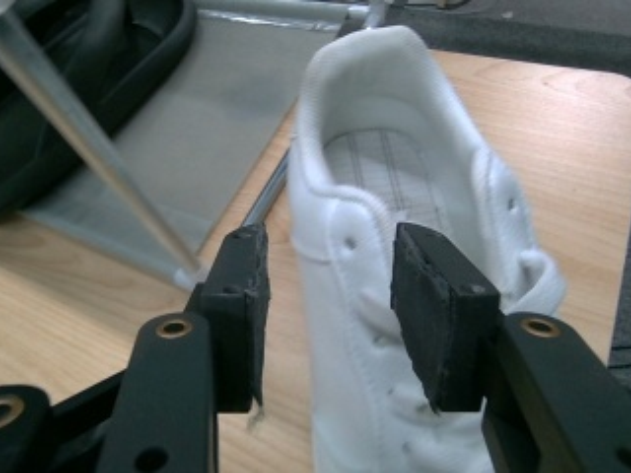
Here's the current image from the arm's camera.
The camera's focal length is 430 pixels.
(1) So how far is the spot at [555, 233] from the spot at [107, 79] in centimetres?
Solution: 31.7
(2) Which has the larger depth value, the spot at [436, 322] or the spot at [107, 79]?
Solution: spot at [107, 79]
(3) Give the depth of the spot at [590, 127] relative to the camera. Give it in centimetres.
Solution: 26.4
(4) I want to know how far the spot at [77, 324] is from the camera. Give it in centimetres.
Solution: 25.0
(5) Report the depth value at the spot at [265, 440]. Give it in centimetres.
Solution: 20.2
(6) Which object, the spot at [58, 438] or the spot at [555, 233], has more distance to the camera?
Solution: spot at [555, 233]
(7) I want to know how far the spot at [58, 438] is from the spot at [436, 322]. Give it in centimetres.
Solution: 6.3
